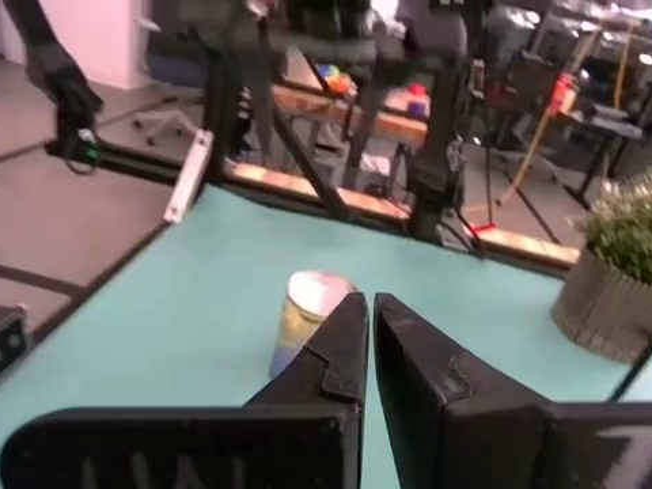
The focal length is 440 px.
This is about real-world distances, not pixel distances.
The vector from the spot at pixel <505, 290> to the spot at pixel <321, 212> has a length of 0.313 m.
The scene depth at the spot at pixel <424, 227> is 0.721 m.
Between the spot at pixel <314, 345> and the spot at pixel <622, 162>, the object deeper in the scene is the spot at pixel <622, 162>.
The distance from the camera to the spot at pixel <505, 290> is 0.657 m.
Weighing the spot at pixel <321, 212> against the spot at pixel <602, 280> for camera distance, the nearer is the spot at pixel <602, 280>.
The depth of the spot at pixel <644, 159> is 4.354 m.
